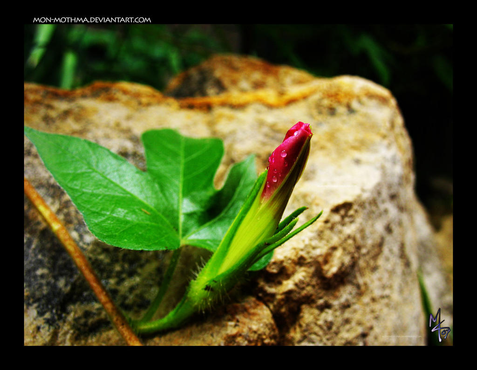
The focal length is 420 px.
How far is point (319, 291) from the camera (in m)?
0.10
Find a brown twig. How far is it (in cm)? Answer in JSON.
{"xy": [82, 265], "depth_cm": 8.5}
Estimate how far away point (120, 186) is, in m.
0.08
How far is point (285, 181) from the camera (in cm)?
7.0
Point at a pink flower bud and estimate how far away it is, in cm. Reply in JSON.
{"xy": [287, 157], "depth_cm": 6.9}
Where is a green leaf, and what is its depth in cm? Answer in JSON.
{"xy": [152, 192], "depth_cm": 8.7}
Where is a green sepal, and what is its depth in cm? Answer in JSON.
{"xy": [234, 228], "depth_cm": 7.6}
